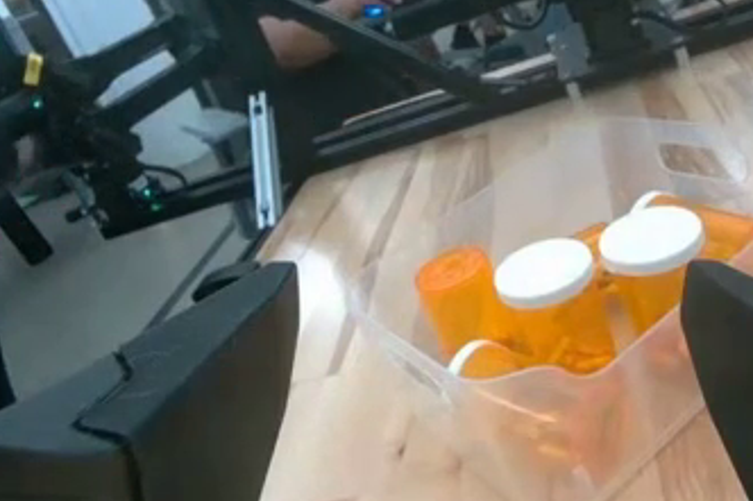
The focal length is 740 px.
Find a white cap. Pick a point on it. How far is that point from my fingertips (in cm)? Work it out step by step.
Where the fingertips would meet: pixel (496, 292), depth ≈ 10.9 cm
White cap: pixel (543, 273), depth ≈ 31.9 cm
Ahead = object depth − fingertip depth = 31.9 − 10.9 = 21.0 cm
Right of the fingertips ≈ 4.1 cm
Down from the fingertips ≈ 2.8 cm
Straight-line distance = √(ahead² + right² + down²) = √(21.0² + 4.1² + 2.8²) = 21.6 cm
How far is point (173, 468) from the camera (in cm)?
6.7
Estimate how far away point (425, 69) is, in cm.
76.6
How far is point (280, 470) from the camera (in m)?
0.385
